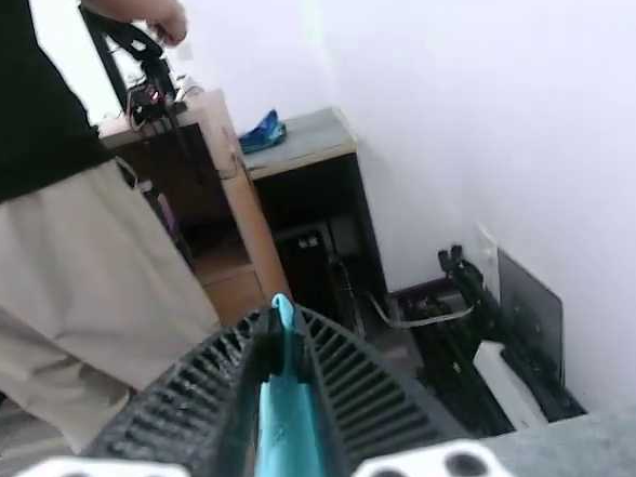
Q1. Nearer to camera: the point at [55, 173], or the point at [487, 266]? Tell me briefly.
A1. The point at [55, 173] is closer to the camera.

Q2. How far is the point at [569, 474] away from the point at [487, 266]? Tell me briefly.
A2. Best guess: 68.1 centimetres.

Q3. Is the point at [569, 474] more in the foreground than the point at [332, 20]?
A3. yes

Q4. I want to know how far the point at [544, 31] is from the camera. Tell me briefly.
A4. I'd estimate 56.3 centimetres.

